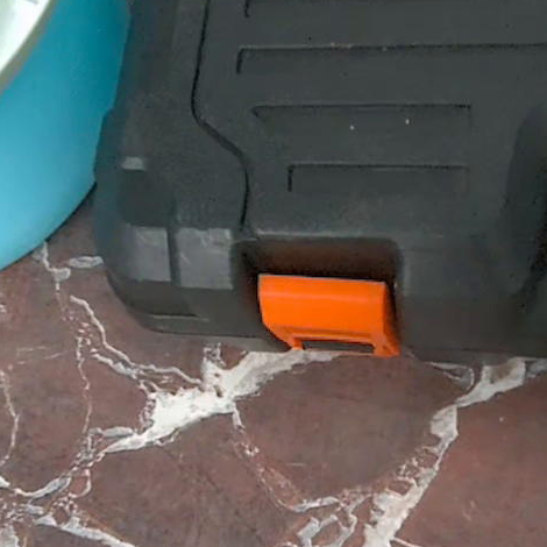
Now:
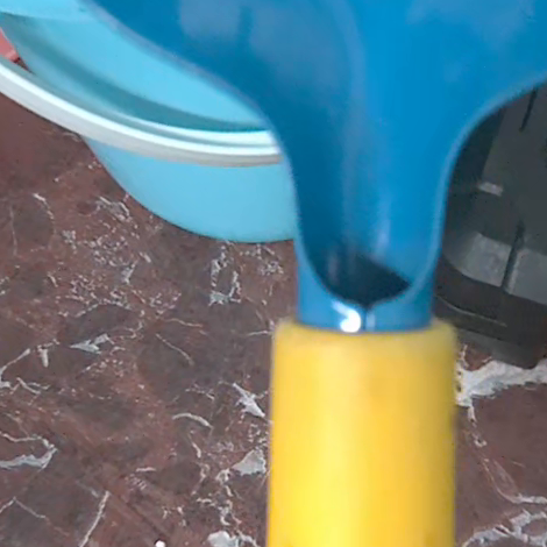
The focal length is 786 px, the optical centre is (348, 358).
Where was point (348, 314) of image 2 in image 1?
moved
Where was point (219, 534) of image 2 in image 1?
out of view
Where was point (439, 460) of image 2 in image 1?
moved
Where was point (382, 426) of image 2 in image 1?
moved
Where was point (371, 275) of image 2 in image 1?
moved
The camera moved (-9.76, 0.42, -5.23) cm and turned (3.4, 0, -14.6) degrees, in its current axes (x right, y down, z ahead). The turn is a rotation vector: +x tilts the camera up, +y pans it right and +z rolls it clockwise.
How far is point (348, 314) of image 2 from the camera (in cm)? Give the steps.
Match in image 1: it moved, so can't triangulate
Depth by eye ≈ 7.2 cm
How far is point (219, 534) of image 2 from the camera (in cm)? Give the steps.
Match in image 1: out of view, so can't triangulate
Depth by eye ≈ 32.2 cm
